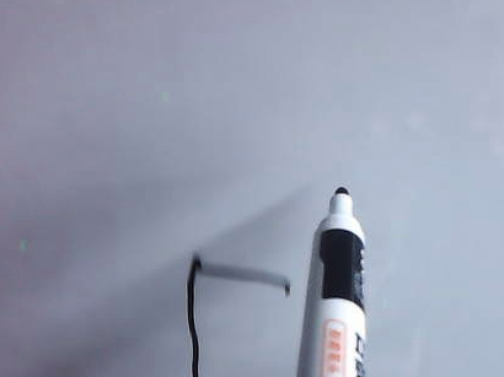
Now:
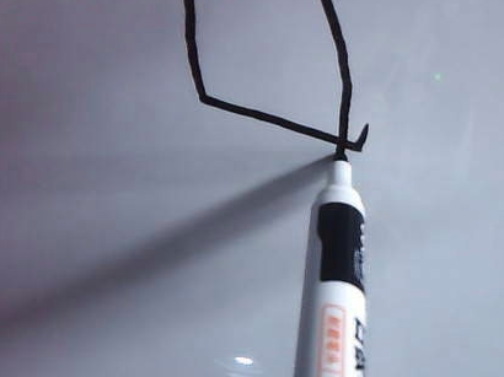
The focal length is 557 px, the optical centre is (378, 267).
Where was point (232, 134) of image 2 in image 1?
out of view
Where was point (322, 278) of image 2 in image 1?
moved
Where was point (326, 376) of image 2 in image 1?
moved
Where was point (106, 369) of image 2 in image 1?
out of view
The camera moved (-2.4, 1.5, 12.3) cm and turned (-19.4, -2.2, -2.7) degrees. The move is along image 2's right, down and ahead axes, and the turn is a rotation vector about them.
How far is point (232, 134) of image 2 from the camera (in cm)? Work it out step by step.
In image 1: out of view, so can't triangulate
Depth ≈ 16.8 cm
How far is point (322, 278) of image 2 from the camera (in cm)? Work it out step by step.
In image 1: it moved, so can't triangulate
Depth ≈ 12.2 cm
